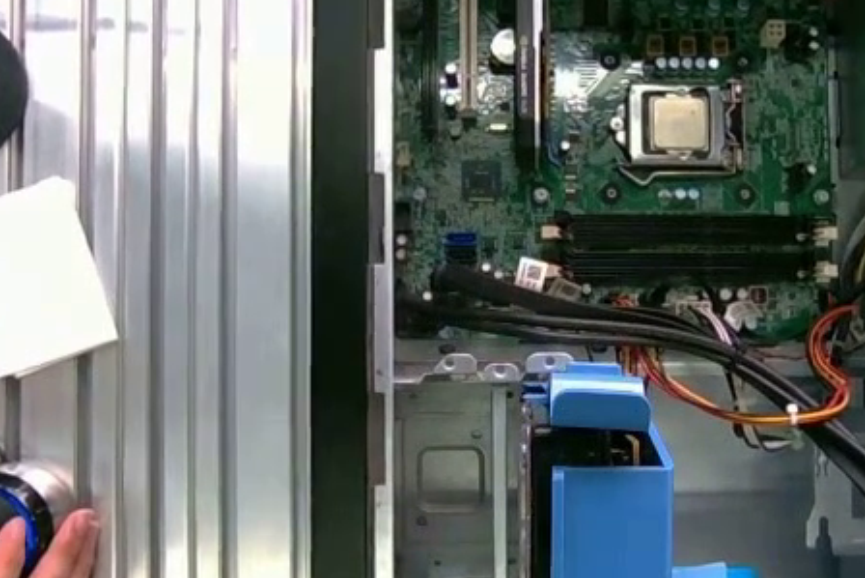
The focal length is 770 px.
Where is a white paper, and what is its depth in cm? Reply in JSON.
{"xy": [22, 246], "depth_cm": 42.0}
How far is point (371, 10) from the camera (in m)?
0.265
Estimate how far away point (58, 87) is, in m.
0.427
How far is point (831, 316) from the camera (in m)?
0.395
